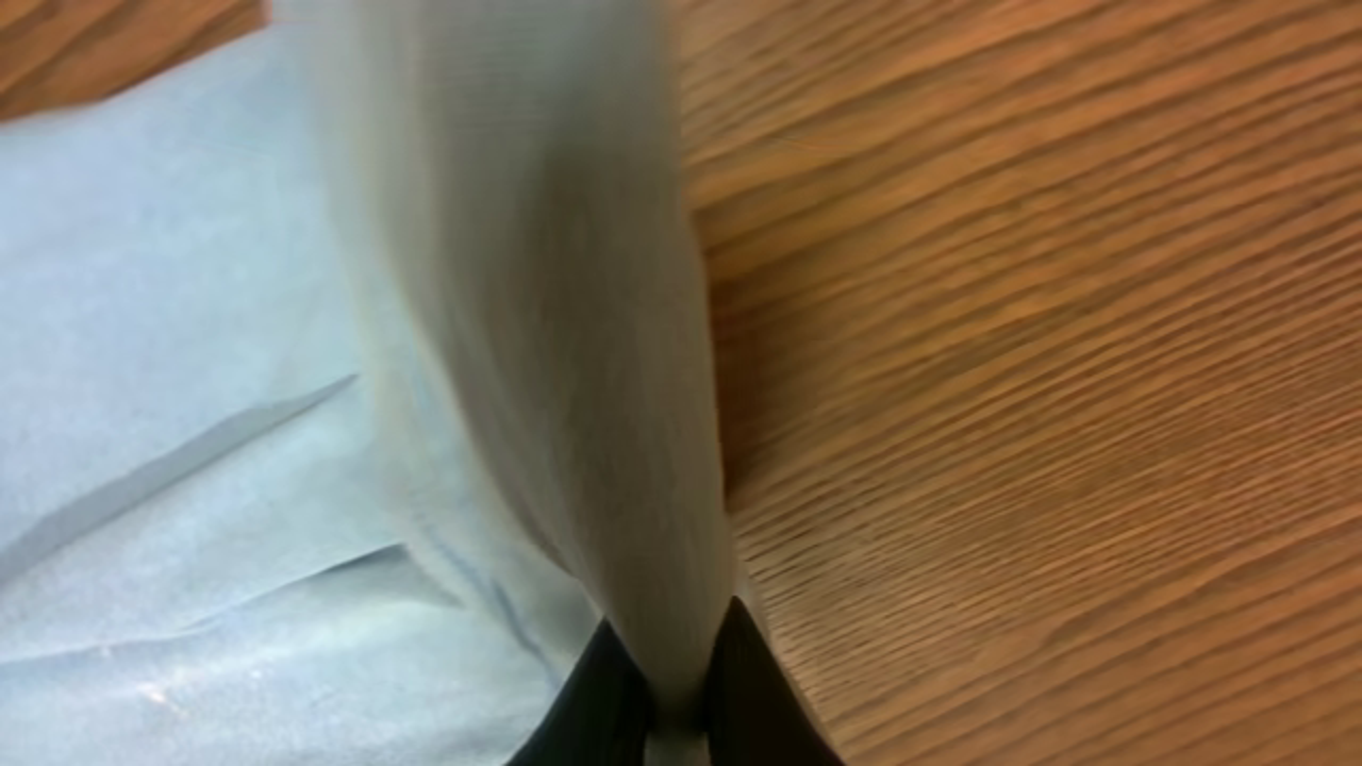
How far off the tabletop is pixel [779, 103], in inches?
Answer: around 0.0 in
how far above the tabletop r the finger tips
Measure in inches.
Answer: around 3.5 in
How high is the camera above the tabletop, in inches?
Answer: around 6.7 in
